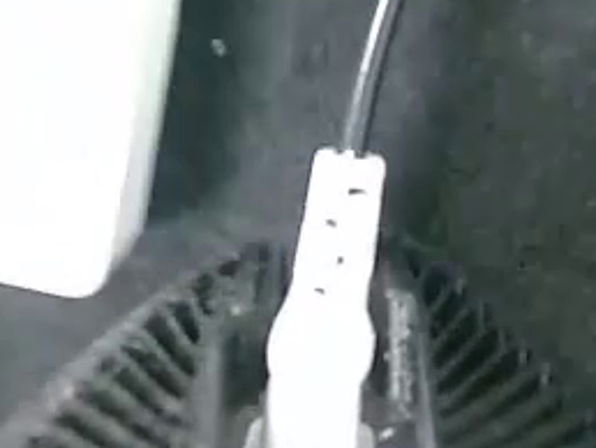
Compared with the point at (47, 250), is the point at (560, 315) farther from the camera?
yes
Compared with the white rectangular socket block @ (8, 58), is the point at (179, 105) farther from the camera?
yes
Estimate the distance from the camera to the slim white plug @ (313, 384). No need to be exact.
It's roughly 120 mm from the lens.
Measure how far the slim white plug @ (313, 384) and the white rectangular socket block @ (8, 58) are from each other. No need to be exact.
48 mm or so.
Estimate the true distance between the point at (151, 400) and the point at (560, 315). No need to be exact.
Best guess: 61 mm.
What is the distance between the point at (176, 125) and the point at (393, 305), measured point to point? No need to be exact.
Close to 36 mm.
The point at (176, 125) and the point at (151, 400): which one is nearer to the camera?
The point at (151, 400) is in front.
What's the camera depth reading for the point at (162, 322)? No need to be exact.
That's 115 mm.
